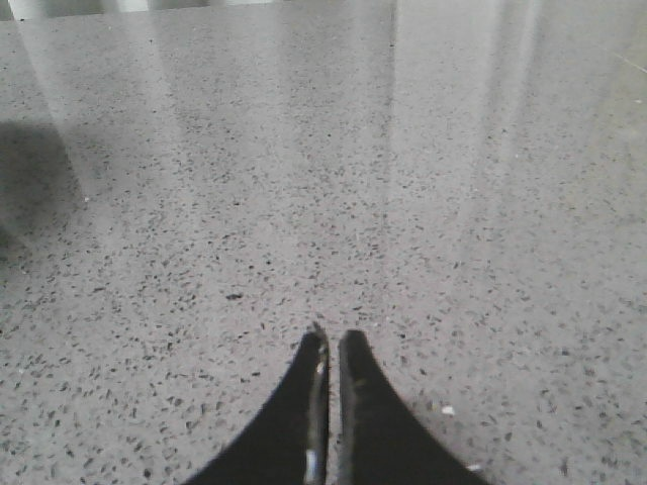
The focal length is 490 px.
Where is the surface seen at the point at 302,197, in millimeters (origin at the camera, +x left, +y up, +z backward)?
(12, 17, -247)

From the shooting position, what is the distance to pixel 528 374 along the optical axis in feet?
0.518

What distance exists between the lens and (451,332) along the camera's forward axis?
0.173m

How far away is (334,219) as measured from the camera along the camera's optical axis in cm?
23.1

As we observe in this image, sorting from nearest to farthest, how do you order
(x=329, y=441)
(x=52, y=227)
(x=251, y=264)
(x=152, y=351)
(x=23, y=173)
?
(x=329, y=441) → (x=152, y=351) → (x=251, y=264) → (x=52, y=227) → (x=23, y=173)

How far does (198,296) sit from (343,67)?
272mm

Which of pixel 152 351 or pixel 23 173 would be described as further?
pixel 23 173

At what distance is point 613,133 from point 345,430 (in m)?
0.285

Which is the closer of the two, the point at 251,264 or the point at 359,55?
the point at 251,264

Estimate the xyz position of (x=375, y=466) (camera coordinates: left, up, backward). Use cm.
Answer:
(-0.6, -3.1, -6.5)

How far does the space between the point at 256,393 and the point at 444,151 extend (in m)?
0.181

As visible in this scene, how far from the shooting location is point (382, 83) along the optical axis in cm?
37.1

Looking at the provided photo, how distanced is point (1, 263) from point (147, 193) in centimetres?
7.1

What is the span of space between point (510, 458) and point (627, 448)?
0.033m

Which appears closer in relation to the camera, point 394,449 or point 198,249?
point 394,449

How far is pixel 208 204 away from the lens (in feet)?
0.804

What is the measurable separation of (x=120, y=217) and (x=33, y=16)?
495 millimetres

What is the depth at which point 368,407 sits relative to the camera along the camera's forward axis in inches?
3.15

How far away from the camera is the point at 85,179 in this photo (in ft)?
0.885

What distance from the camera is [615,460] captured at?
135 millimetres

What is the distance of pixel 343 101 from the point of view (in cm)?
34.5

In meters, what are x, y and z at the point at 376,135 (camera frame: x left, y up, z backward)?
(-0.030, 0.059, -0.301)

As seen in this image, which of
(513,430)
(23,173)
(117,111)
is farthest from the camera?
(117,111)
